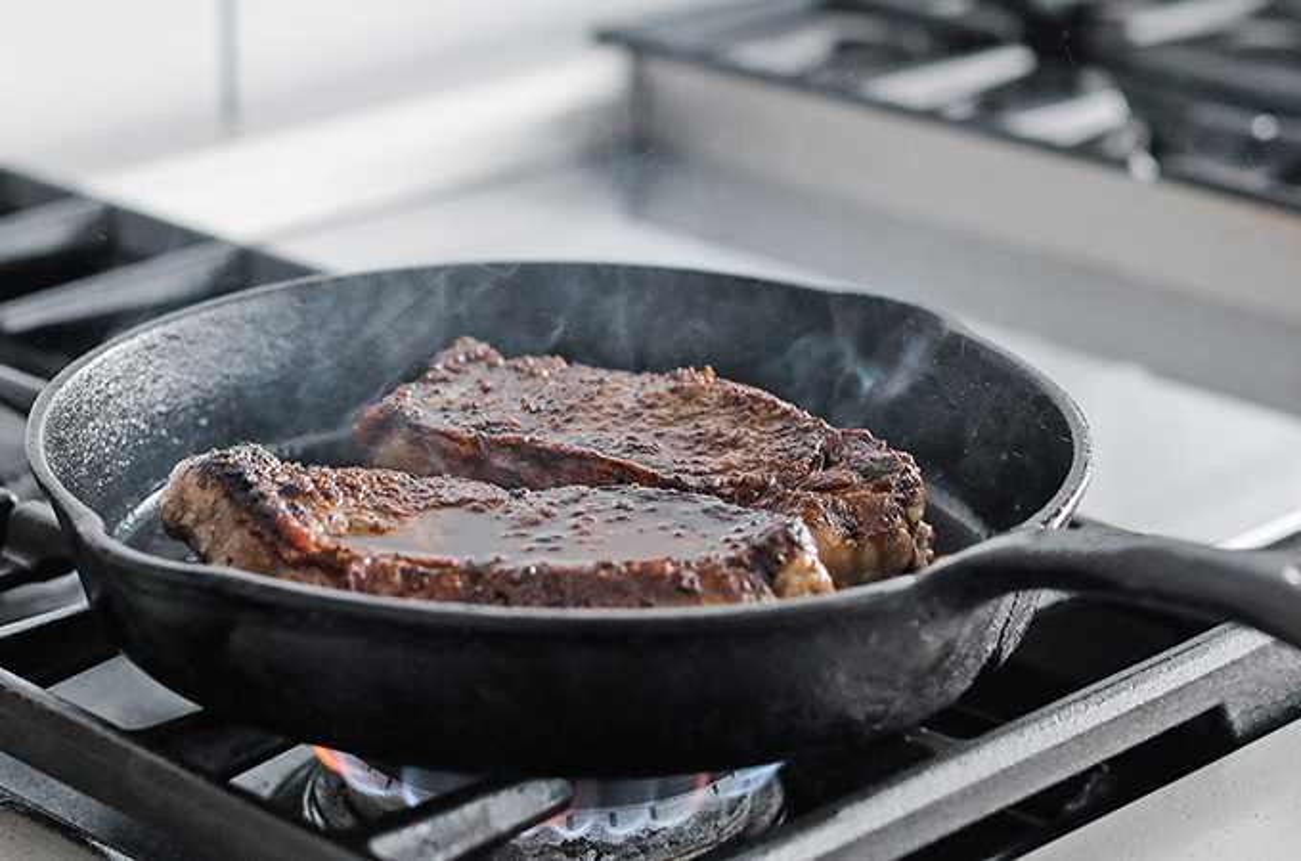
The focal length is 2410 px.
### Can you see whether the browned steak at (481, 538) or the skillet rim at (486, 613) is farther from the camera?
Looks like the browned steak.

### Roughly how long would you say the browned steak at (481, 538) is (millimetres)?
close to 194 mm

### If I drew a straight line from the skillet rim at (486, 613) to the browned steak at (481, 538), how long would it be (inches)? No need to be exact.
I get 4 in.

